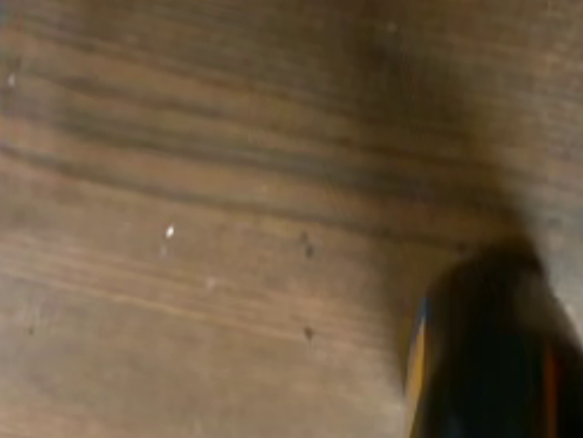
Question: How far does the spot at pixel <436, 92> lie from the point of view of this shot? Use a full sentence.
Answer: The distance from the camera to the spot at pixel <436, 92> comes out to 0.164 meters.

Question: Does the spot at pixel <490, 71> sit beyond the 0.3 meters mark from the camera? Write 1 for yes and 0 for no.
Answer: 0

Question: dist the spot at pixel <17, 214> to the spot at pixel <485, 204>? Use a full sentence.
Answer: The actual distance between the spot at pixel <17, 214> and the spot at pixel <485, 204> is close to 0.109 meters.

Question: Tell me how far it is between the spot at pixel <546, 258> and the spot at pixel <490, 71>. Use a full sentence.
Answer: The spot at pixel <546, 258> and the spot at pixel <490, 71> sit about 0.044 meters from each other.

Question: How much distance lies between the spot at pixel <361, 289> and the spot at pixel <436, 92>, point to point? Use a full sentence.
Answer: The straight-line distance between the spot at pixel <361, 289> and the spot at pixel <436, 92> is 0.048 meters.

